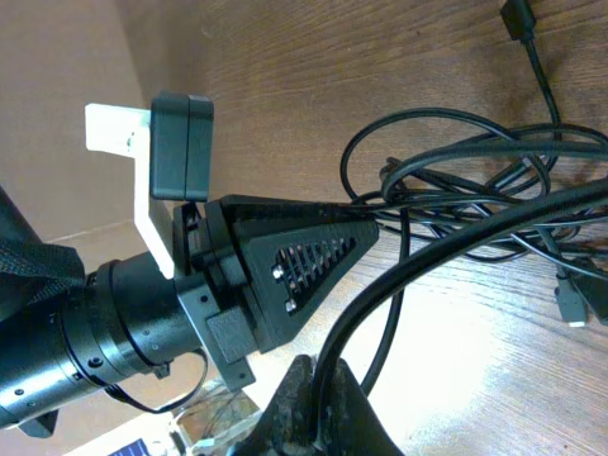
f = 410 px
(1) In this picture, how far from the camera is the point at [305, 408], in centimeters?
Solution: 6.9 cm
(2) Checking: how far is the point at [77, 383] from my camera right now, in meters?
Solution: 0.191 m
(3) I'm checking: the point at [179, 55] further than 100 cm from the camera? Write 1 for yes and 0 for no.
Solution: 0
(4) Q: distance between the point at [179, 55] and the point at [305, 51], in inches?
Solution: 12.6 in
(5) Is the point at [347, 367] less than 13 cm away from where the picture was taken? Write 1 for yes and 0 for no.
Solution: 1
